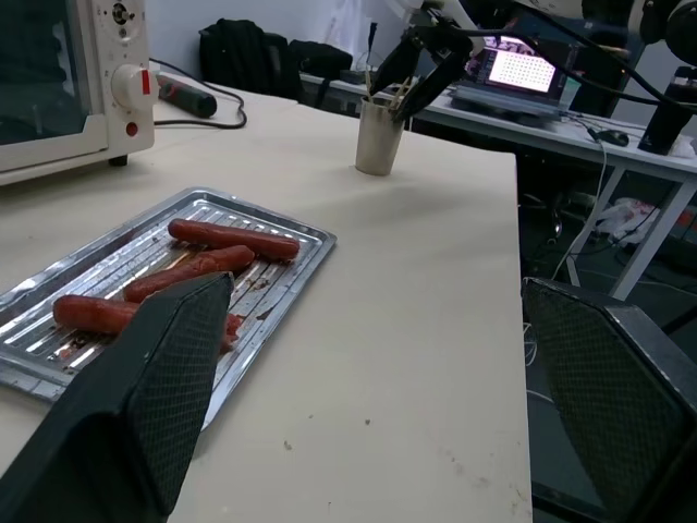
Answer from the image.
<question>Give the pixel coordinates of the cup. (Use 'null' if it's out of view.)</question>
<answer>(378, 143)</answer>
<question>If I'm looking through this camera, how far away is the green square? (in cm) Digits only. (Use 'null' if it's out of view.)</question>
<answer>null</answer>
